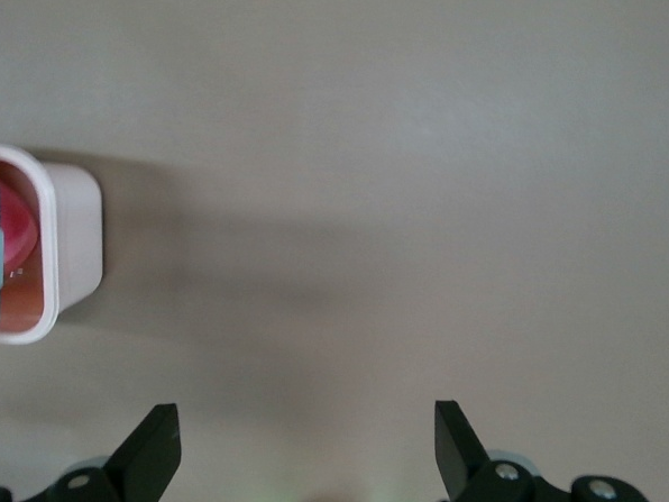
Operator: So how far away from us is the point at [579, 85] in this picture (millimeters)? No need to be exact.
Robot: around 537 mm
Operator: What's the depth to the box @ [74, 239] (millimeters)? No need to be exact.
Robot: around 553 mm
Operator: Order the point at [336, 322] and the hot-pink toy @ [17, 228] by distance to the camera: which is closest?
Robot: the hot-pink toy @ [17, 228]
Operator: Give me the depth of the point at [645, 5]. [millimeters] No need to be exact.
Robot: around 513 mm
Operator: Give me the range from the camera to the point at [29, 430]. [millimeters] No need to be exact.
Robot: around 725 mm
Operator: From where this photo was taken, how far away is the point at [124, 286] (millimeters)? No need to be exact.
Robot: around 655 mm
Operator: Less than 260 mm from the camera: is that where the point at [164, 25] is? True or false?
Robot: false
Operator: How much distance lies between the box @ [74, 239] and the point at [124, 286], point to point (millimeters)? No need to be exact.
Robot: around 124 mm
